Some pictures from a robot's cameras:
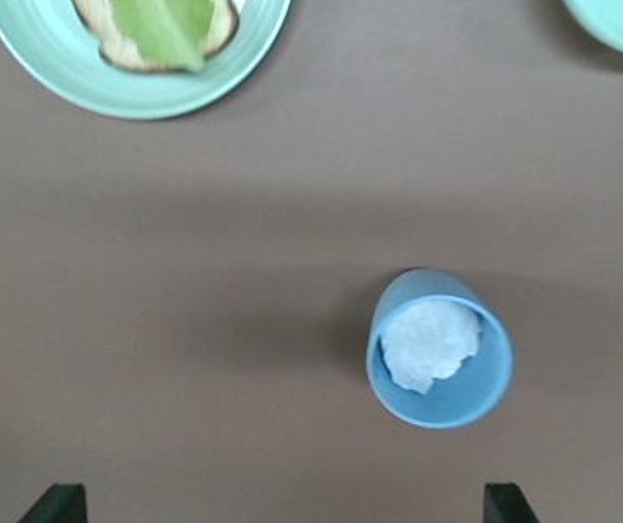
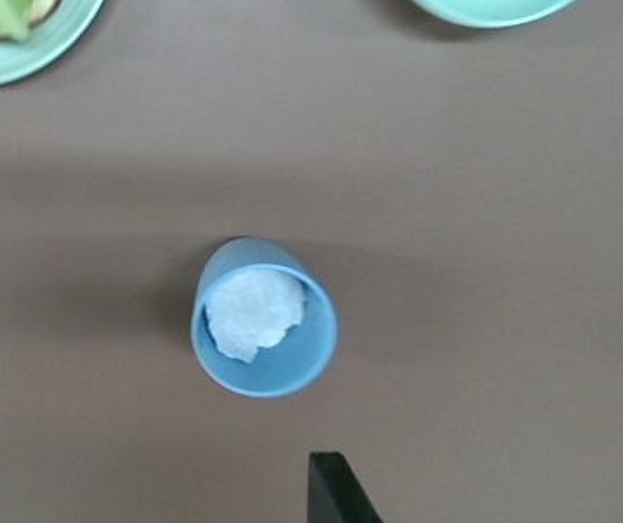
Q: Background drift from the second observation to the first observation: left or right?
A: Right
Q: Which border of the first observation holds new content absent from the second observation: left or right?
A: Left
